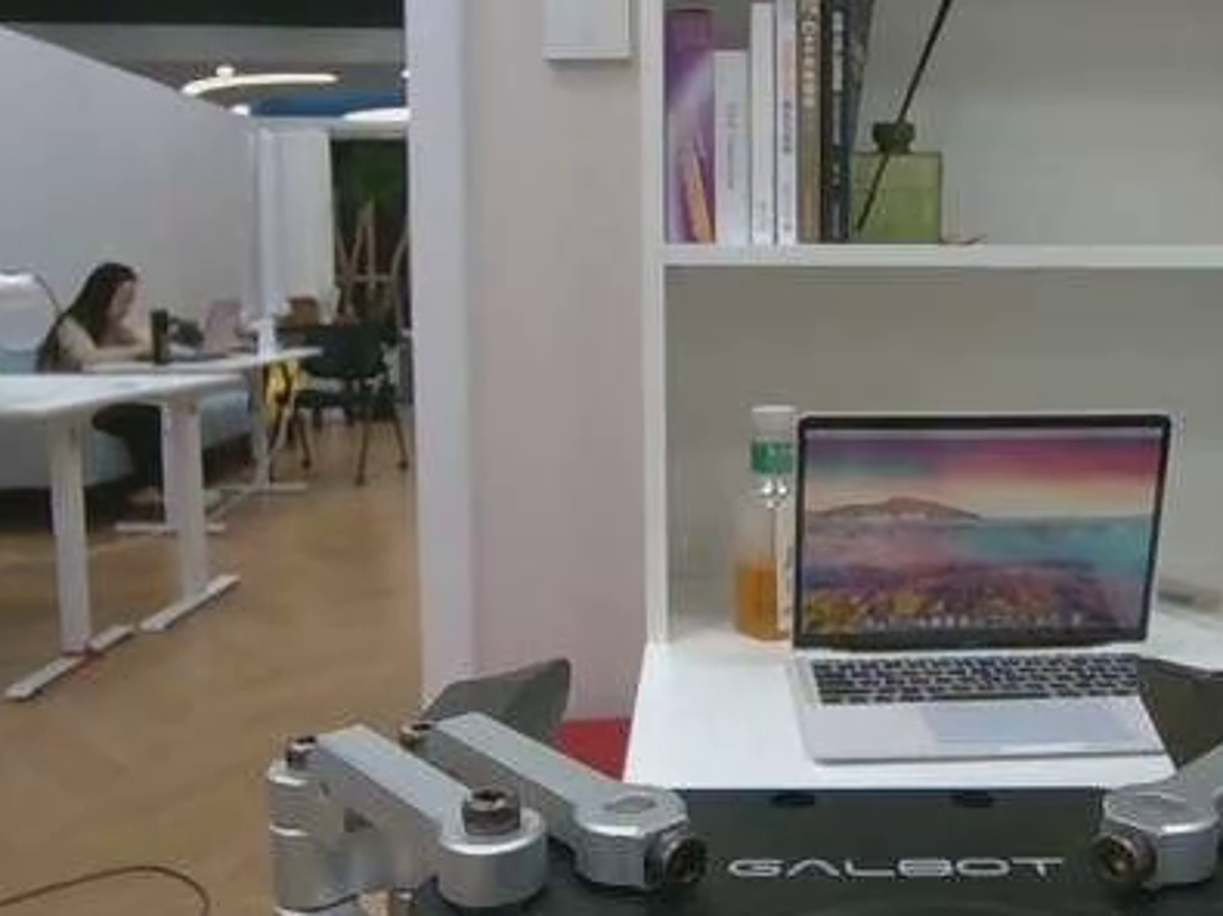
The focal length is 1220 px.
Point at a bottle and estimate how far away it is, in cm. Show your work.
Pixel: (766, 518)
Edge pixels: (760, 639), (770, 407)
Span in pixels = sqrt((770 - 760)^2 + (639 - 407)^2) = 232 px
True span ≈ 20.4 cm
Distance = focal length * true span / span in pixels = 1220 * 20.4 / 232 = 107.3 cm
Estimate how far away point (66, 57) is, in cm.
518.8
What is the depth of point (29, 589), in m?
4.04
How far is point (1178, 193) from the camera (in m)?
1.29
